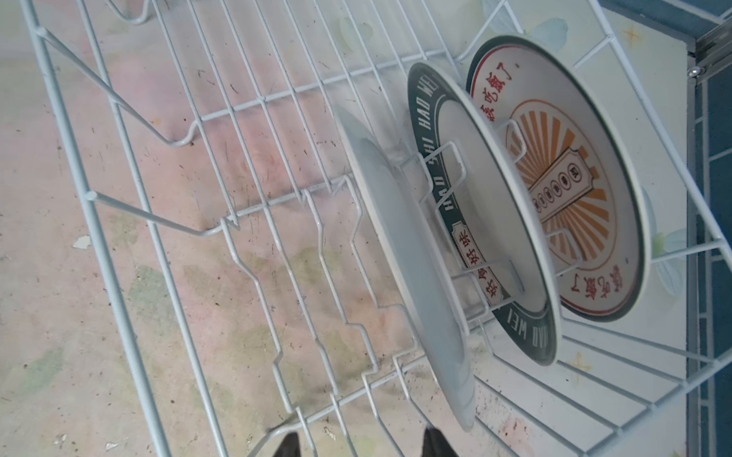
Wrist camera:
[request] camera distance: the sunburst plate at pixel 583,194 less than the surface at 467,234? Write 1 for yes and 0 for no.
[reply] 1
[request] How far away does the surface at 193,187 sit from the point where this was shot?
[reply] 27.1 cm
[request] Does the surface at 350,264 sit beyond the 21 cm mark from the camera? Write 1 for yes and 0 for no.
[reply] 1
[request] Compute the depth of the surface at 119,367 in camera coordinates.
[reply] 22.7 cm
[request] Is it more than 20 cm from the camera to the surface at 520,168? Write 1 for yes and 0 for no.
[reply] 1
[request] Which of the surface at 554,288 and the surface at 191,428 is at the greater distance from the camera?
[reply] the surface at 191,428
